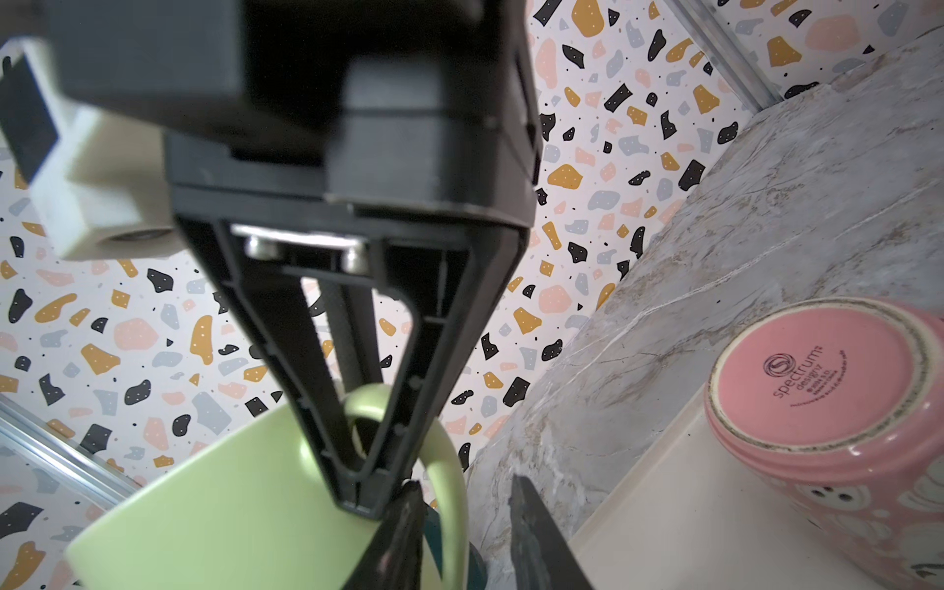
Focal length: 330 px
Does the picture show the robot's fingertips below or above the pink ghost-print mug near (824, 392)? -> The robot's fingertips appear below the pink ghost-print mug near (824, 392) in the picture.
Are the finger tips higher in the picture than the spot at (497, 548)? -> Yes.
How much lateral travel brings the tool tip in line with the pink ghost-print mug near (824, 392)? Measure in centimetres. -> Something like 14.6 centimeters right.
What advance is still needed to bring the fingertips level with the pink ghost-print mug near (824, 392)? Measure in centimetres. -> Roughly 4.3 centimeters ahead of the tips.
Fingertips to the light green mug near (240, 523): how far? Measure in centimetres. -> 5.7 centimeters away.
